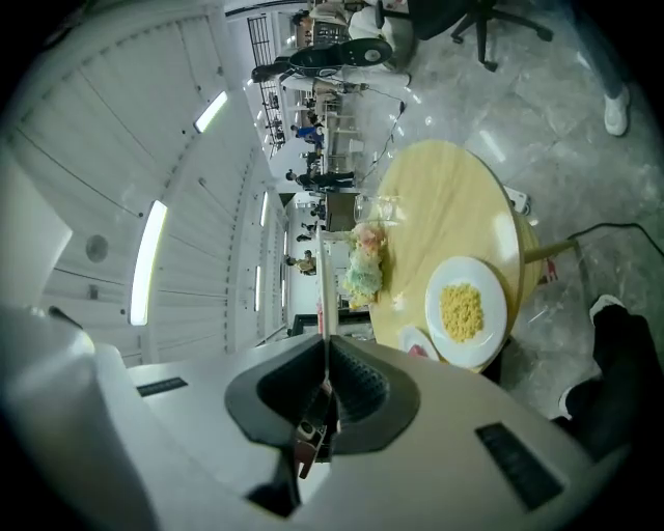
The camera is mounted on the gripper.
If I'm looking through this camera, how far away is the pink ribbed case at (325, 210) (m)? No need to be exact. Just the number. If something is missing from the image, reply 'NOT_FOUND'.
NOT_FOUND

